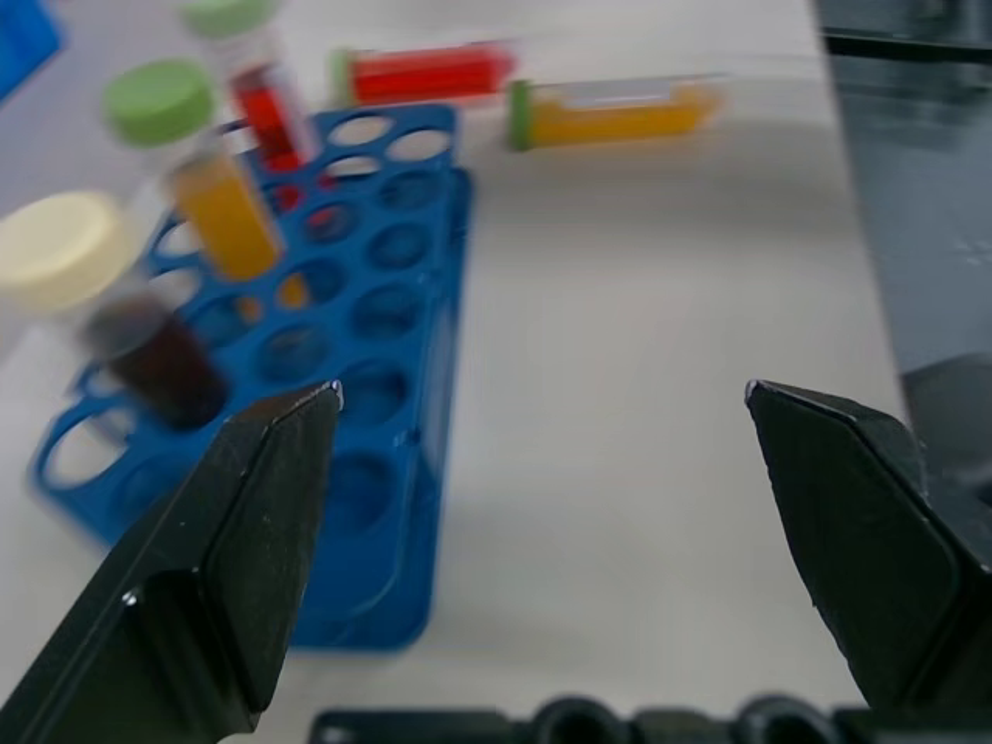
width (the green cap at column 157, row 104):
1.4in
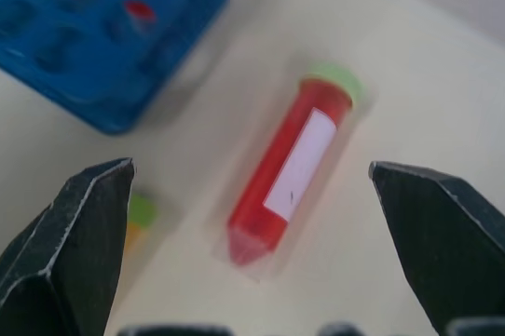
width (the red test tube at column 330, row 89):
1.1in
